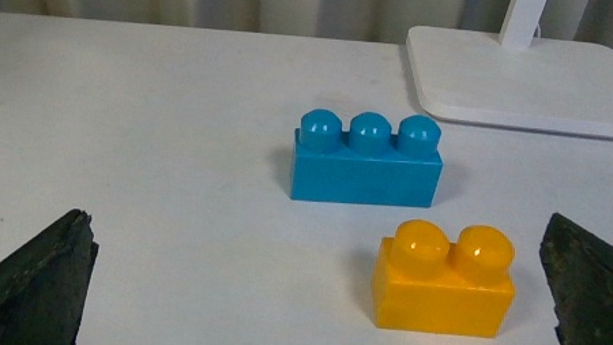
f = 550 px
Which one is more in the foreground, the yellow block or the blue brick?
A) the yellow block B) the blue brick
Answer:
A)
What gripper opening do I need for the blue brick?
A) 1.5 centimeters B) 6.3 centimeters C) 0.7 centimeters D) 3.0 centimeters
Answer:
B)
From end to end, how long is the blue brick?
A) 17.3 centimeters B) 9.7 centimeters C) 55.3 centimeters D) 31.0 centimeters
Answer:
B)
